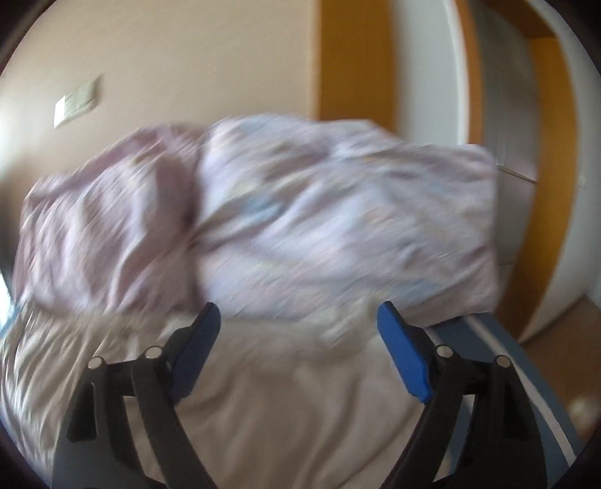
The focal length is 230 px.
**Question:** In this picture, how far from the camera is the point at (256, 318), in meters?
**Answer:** ~0.304 m.

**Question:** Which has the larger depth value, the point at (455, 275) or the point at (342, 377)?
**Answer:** The point at (455, 275).

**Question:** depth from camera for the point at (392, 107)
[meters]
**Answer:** ~0.360 m.

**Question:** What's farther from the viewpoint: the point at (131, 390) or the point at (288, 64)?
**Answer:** The point at (288, 64).

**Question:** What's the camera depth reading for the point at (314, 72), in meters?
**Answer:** ~0.332 m.

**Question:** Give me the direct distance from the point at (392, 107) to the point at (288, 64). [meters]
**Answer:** ~0.212 m.

